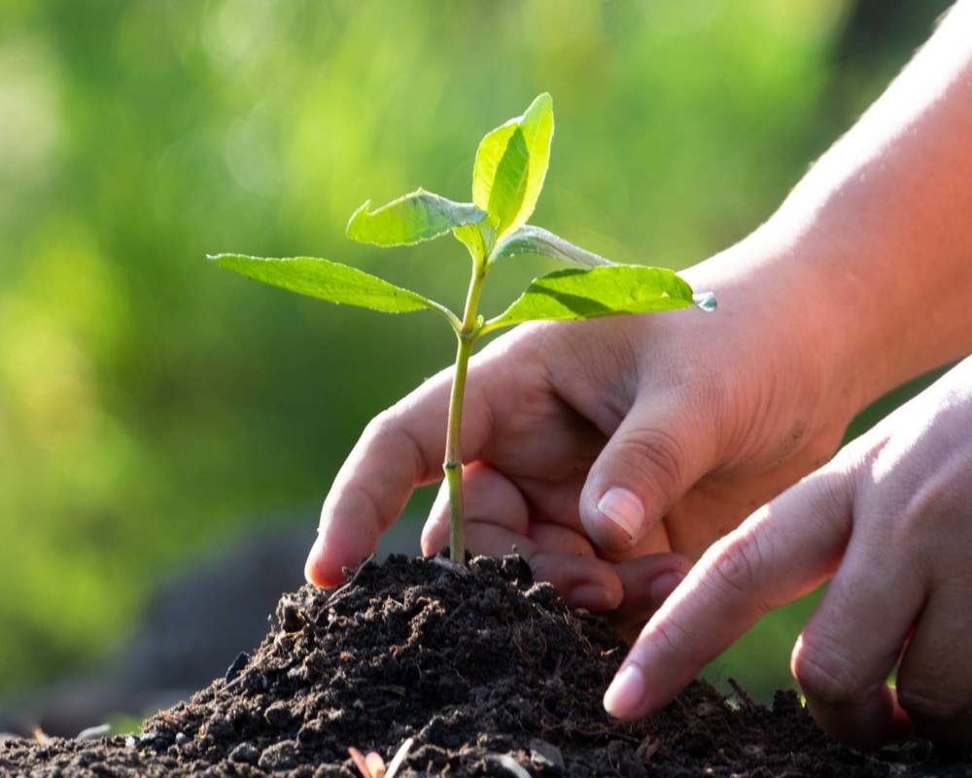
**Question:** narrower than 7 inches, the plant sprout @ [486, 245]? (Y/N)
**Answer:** Y

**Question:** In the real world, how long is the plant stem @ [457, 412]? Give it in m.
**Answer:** Roughly 0.071 meters at its longest.

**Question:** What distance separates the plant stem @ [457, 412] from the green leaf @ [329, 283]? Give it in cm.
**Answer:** I'd say 4.5 centimeters.

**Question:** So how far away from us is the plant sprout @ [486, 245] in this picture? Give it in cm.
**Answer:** About 36.6 centimeters from the camera.

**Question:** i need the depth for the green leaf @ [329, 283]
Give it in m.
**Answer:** It's 0.348 meters away.

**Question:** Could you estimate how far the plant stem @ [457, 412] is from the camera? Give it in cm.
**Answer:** It's about 36.6 centimeters away.

